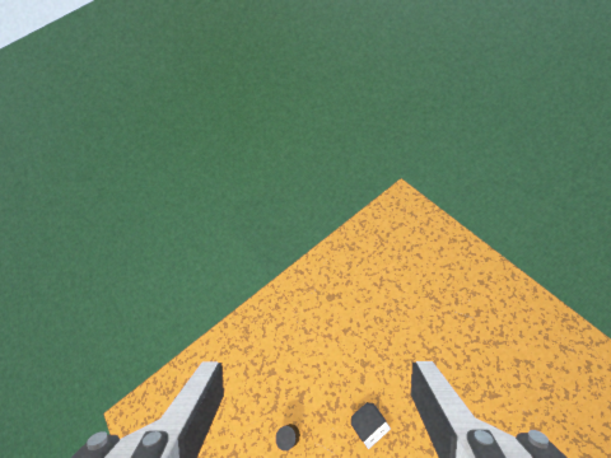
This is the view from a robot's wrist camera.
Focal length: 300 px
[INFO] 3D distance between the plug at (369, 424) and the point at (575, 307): 118.1 cm
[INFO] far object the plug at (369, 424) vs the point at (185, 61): the point at (185, 61)
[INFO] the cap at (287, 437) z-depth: 33.4 cm
